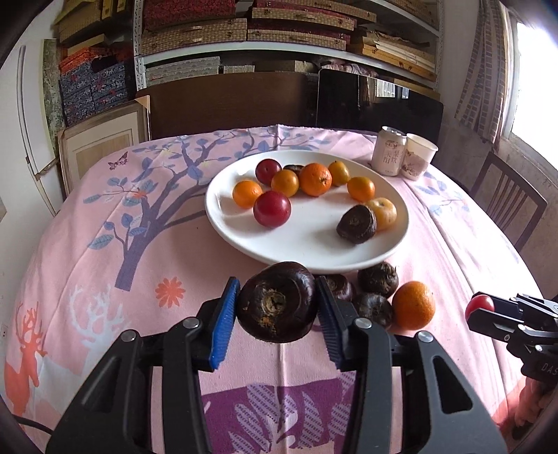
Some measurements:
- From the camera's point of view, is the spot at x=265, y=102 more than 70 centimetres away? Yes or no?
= Yes.
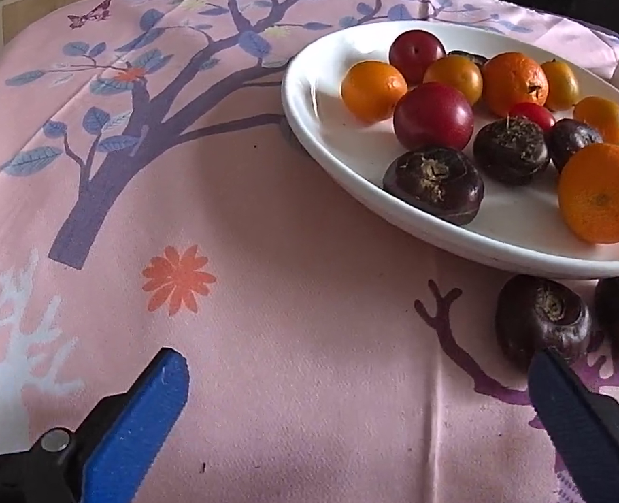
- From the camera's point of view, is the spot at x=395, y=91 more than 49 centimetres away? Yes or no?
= No.
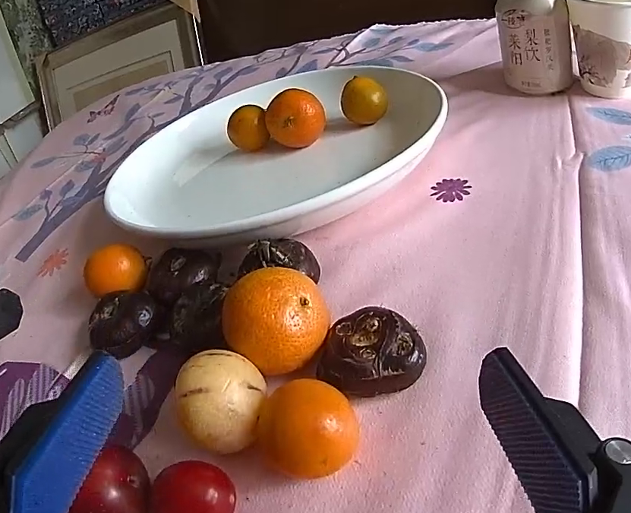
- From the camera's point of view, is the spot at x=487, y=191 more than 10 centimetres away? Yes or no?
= Yes.
